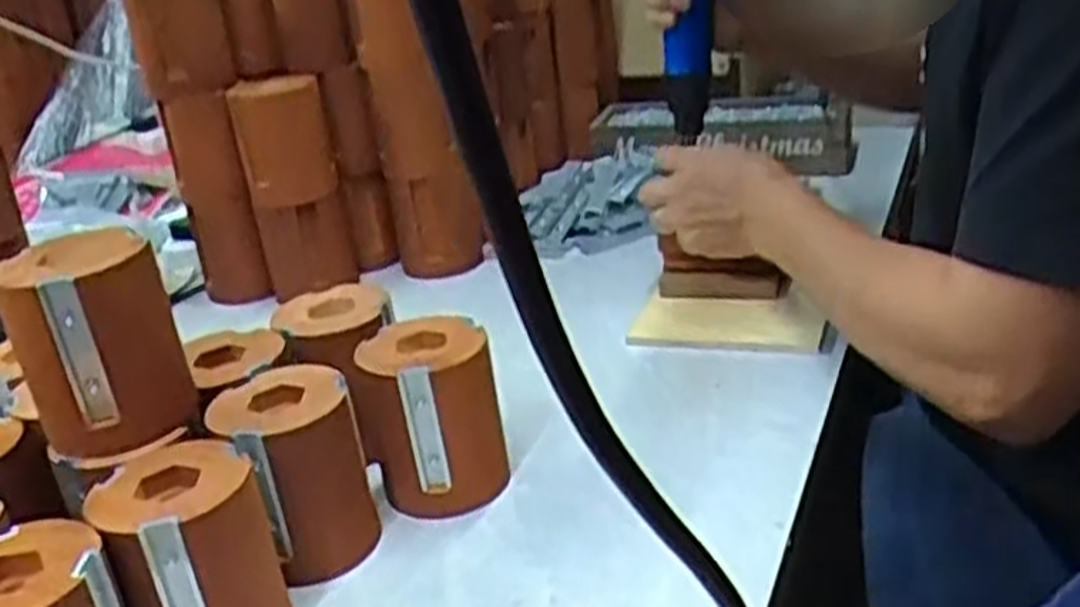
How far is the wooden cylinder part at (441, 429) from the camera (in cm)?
62.7
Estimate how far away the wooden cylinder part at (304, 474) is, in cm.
59.1
